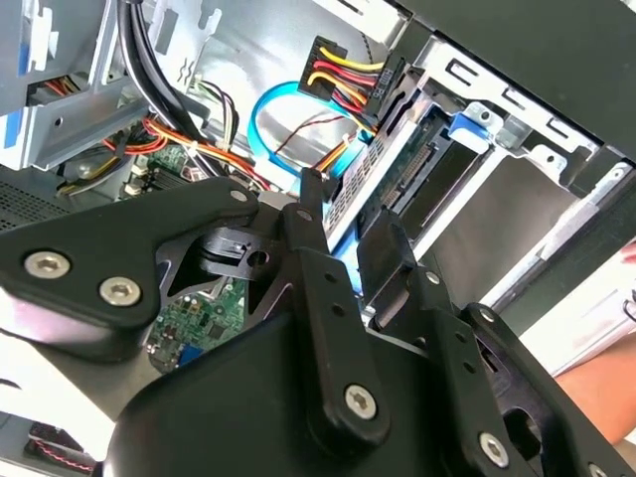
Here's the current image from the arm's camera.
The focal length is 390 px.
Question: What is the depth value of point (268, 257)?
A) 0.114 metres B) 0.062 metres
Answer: A)

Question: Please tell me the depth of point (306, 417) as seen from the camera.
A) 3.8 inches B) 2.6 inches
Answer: B)

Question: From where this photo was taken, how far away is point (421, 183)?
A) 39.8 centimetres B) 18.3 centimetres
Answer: B)

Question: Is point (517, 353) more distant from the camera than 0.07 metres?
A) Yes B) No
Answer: A)

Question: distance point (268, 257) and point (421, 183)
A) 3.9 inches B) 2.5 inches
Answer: A)

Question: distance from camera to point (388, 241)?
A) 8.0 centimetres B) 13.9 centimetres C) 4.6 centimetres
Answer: B)

